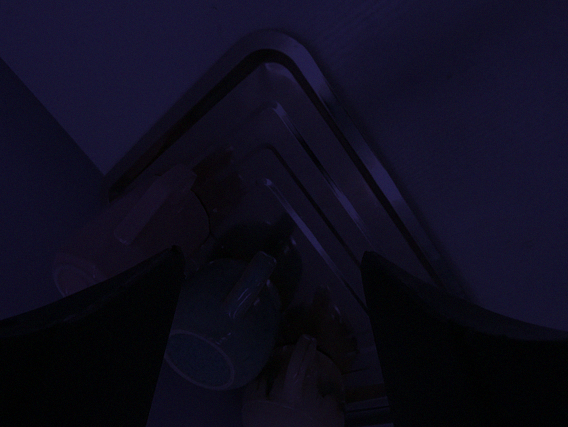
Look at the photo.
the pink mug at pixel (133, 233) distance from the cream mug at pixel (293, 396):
0.192 m.
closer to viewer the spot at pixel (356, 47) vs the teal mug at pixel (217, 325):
The spot at pixel (356, 47).
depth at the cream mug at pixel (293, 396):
0.302 m.
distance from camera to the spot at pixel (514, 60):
0.193 m.
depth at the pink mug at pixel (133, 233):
0.247 m.
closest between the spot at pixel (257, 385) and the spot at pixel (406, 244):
The spot at pixel (406, 244).
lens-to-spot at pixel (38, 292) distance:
0.301 m.
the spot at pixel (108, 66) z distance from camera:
0.279 m.
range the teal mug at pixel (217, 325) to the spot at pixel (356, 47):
0.218 m.
